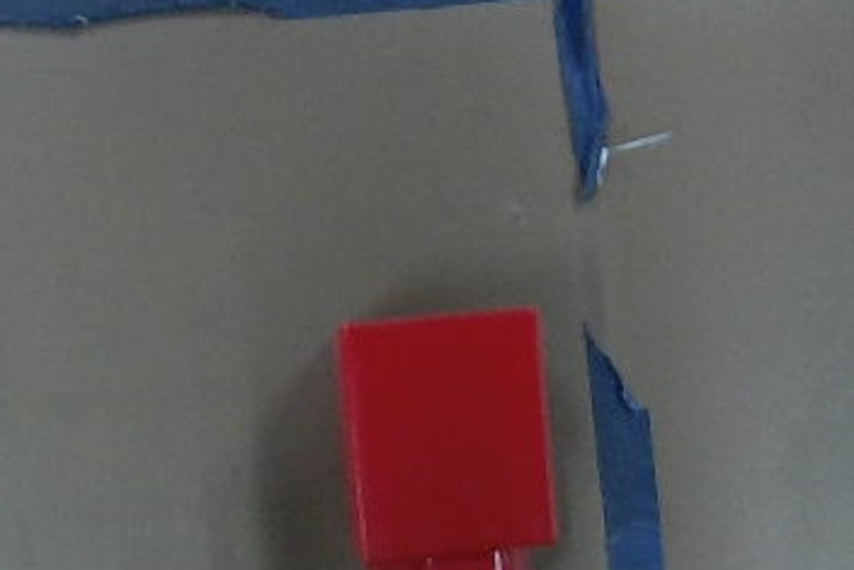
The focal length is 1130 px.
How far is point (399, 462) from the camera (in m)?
0.174
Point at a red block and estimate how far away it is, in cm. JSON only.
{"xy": [442, 391], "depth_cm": 17.4}
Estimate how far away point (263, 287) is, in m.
0.206
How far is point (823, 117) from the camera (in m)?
0.208
